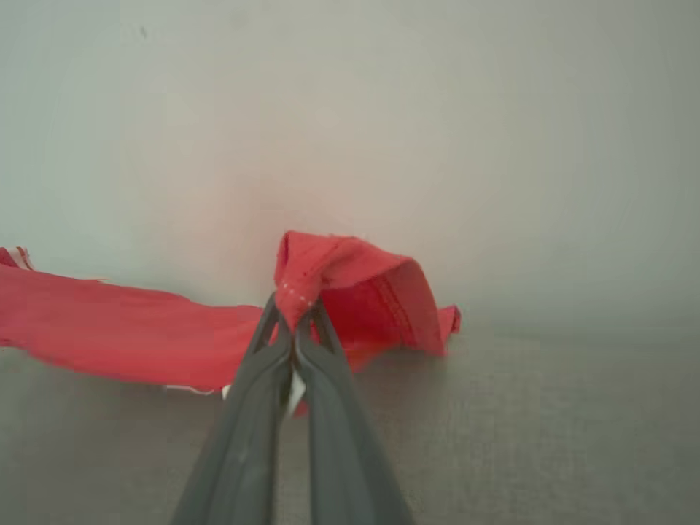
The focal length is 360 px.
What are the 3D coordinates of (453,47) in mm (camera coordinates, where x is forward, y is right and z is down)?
(301, 80, -169)

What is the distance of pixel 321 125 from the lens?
1.185ft

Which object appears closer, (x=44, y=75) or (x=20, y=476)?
(x=20, y=476)

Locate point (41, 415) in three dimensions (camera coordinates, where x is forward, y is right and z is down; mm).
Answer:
(243, -243, 120)

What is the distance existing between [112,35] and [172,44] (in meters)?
0.08

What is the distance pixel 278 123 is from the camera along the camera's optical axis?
37.3 centimetres

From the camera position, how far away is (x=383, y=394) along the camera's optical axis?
0.23 metres

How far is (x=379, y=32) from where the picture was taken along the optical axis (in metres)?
0.31

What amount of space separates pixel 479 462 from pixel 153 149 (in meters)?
0.47

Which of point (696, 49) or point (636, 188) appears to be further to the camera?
point (636, 188)

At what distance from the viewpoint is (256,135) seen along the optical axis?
15.15 inches

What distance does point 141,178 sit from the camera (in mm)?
458

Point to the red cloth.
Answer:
(96, 320)

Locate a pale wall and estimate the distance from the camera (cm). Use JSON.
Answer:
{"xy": [351, 109], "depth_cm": 34.5}

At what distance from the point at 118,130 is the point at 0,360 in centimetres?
30.2

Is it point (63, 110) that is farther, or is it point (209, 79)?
point (63, 110)

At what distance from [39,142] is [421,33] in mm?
507

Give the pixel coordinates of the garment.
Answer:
[343, 270]

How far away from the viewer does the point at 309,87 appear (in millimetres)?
347

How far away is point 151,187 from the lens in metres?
0.46
